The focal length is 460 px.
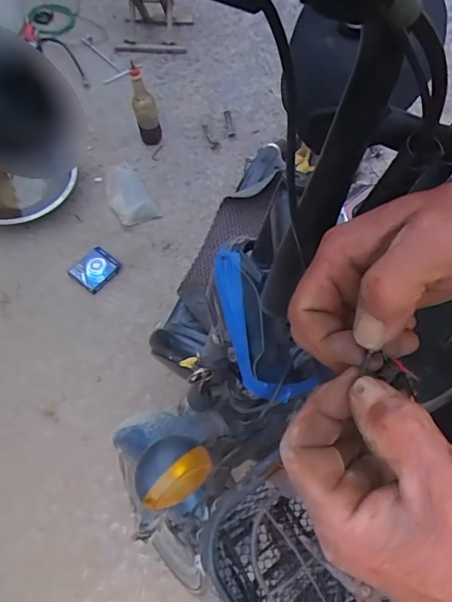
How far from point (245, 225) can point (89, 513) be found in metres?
0.768

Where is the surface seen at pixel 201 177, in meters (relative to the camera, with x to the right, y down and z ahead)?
(-0.081, -0.417, 1.543)

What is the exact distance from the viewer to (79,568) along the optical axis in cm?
102.9

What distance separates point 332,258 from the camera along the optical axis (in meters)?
0.220

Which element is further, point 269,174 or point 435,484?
point 269,174

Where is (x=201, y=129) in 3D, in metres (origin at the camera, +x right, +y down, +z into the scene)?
(-0.085, -0.604, 1.614)

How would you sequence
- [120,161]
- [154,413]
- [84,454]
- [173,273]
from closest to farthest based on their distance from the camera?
[154,413], [84,454], [173,273], [120,161]

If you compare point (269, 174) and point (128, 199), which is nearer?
point (269, 174)

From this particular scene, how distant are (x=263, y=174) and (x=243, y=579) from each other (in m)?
0.712

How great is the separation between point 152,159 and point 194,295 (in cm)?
91.5

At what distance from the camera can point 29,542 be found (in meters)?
1.048

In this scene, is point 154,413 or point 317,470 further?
point 154,413

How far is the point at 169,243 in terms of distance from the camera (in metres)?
1.408

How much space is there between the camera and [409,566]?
16.8 centimetres

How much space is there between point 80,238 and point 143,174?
0.992 feet

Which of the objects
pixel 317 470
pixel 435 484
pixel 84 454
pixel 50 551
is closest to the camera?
pixel 435 484

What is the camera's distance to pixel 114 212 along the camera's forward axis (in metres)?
1.453

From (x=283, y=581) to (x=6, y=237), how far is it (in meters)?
1.232

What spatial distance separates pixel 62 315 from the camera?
4.337 feet

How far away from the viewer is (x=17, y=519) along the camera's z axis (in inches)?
42.18

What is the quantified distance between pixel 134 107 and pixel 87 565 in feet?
4.266

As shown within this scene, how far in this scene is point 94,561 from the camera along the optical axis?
103.7 cm

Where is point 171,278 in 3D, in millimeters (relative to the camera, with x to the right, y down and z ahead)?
(-163, -69, 1373)
